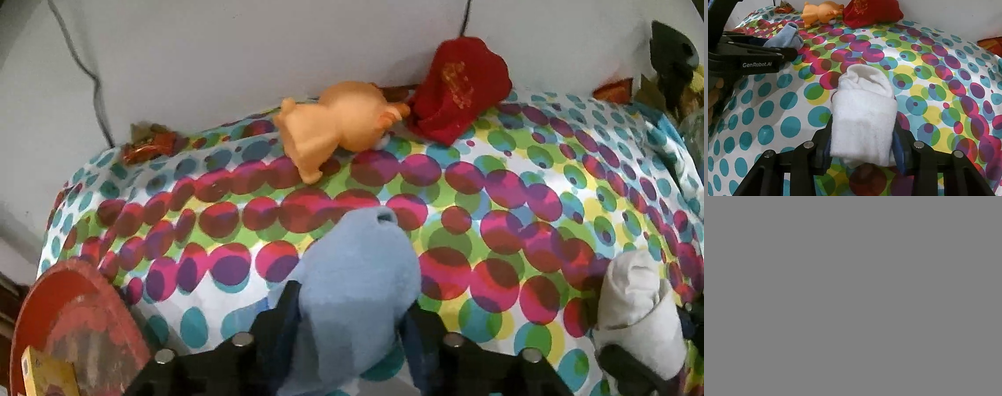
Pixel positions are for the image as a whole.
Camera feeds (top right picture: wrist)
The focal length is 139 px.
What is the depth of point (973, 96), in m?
0.139
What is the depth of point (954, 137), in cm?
11.1
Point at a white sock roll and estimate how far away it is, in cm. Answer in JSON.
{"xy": [864, 110], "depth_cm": 8.6}
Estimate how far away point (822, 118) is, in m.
0.132
